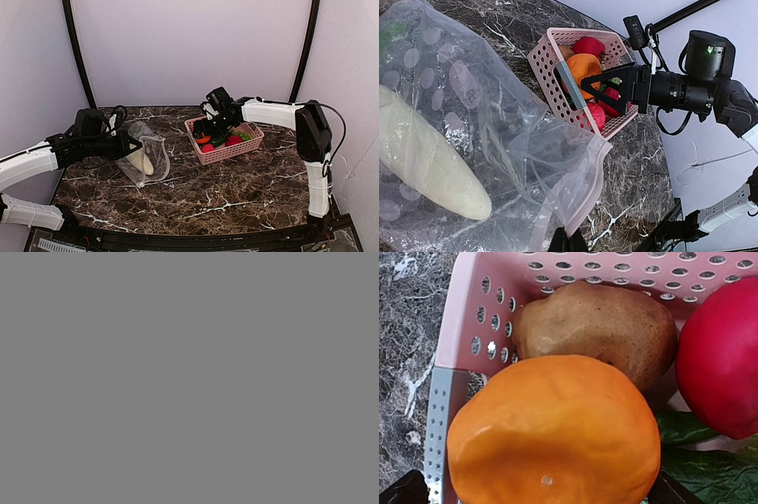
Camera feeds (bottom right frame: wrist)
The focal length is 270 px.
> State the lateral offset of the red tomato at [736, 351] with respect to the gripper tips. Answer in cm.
Looks like 7.8 cm to the right.
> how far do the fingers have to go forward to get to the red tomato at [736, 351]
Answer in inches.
I'd say 0.7 in.
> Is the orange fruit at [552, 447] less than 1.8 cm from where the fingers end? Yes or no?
No
